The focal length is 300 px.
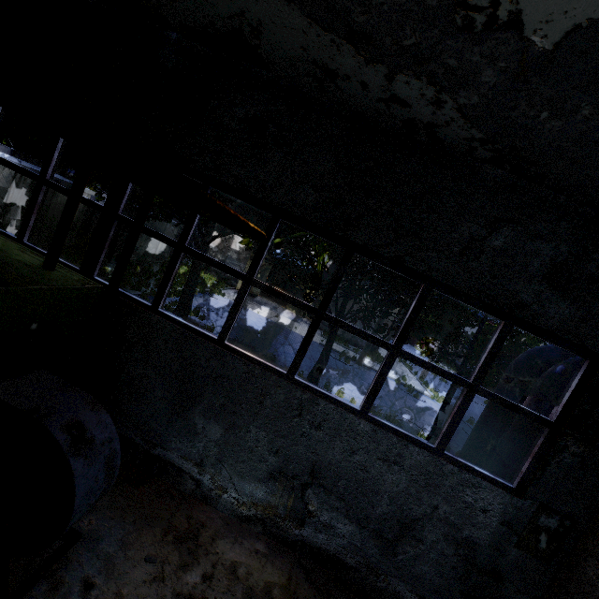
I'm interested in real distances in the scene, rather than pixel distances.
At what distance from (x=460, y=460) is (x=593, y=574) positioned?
2.14 metres

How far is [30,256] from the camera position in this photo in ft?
13.0

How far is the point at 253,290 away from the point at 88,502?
24.4 metres

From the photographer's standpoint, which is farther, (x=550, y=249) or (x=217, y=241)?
(x=217, y=241)

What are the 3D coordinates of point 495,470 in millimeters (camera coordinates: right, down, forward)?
(3685, 3210, 5629)

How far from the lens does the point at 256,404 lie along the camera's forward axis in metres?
4.99

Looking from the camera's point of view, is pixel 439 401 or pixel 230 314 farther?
pixel 439 401

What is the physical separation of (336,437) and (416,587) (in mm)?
2758

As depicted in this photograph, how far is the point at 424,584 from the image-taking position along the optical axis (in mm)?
4855

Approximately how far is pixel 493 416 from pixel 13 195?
58.4 ft

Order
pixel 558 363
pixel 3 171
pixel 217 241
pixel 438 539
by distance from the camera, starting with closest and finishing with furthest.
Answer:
pixel 438 539 → pixel 558 363 → pixel 3 171 → pixel 217 241

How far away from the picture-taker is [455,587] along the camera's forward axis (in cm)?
480

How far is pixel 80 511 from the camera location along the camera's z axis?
3.13 m

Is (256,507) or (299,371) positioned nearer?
(256,507)

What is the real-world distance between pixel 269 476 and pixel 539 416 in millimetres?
4360

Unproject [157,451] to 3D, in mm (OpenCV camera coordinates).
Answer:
(-2480, 2660, 5238)

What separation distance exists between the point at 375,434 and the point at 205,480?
303 cm

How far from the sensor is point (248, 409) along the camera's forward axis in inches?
197

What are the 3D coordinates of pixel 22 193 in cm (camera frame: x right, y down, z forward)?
(-1129, -434, 1223)

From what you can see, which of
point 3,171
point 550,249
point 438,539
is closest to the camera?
point 550,249

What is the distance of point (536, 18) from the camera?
2.32 meters

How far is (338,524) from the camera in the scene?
4.95 m

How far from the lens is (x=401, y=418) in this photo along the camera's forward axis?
14.3 meters
